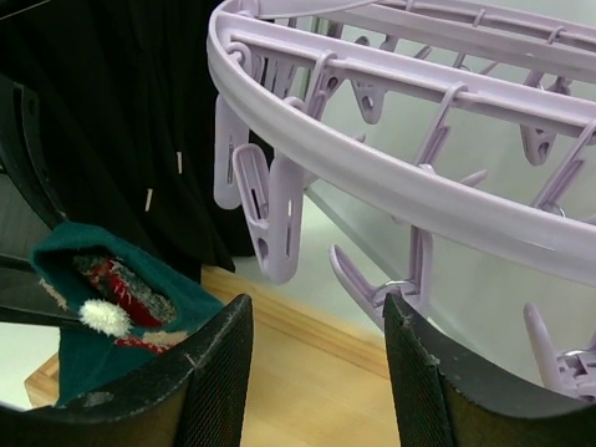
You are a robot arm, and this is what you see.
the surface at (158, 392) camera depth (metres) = 0.081
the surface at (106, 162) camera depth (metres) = 0.368
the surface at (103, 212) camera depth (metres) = 0.374
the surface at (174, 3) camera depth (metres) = 0.360
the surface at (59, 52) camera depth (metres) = 0.304
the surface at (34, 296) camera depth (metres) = 0.208
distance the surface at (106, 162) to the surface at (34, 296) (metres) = 0.179
